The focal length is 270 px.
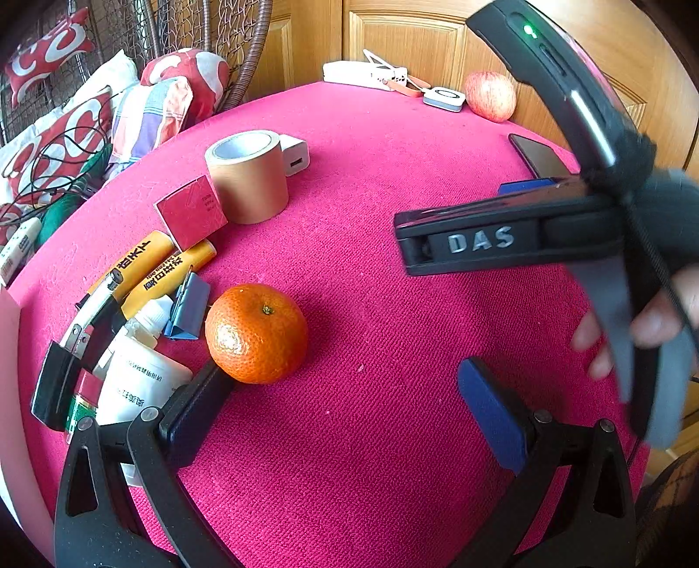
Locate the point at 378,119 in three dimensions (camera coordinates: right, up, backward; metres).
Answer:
(0.038, 0.198, -0.276)

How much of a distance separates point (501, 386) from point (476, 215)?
6.0cm

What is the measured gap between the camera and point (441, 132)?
0.263 meters

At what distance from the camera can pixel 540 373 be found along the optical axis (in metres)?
0.105

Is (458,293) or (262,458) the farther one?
(458,293)

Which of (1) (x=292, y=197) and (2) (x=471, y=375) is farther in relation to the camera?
(1) (x=292, y=197)

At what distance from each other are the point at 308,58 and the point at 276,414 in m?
0.641

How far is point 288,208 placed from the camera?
17.3cm

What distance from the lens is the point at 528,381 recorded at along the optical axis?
104mm

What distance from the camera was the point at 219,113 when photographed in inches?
12.44

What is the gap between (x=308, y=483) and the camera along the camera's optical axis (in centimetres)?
8.1

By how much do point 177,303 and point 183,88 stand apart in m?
0.330

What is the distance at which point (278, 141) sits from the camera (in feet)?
0.461

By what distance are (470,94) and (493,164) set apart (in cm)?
17.8

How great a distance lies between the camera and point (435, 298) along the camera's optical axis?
132 millimetres

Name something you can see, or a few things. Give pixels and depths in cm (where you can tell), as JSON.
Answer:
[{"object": "pink table", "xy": [371, 437], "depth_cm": 9.3}, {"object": "blue clip", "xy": [190, 308], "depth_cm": 11.2}, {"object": "white bottle", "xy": [140, 376]}, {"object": "white charger", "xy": [295, 157], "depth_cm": 19.2}, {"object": "apple", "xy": [490, 96], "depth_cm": 27.2}, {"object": "brown tape roll", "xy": [249, 175], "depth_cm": 13.8}]

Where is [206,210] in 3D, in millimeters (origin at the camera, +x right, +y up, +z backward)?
(-76, 41, -130)

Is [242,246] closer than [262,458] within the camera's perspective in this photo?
No
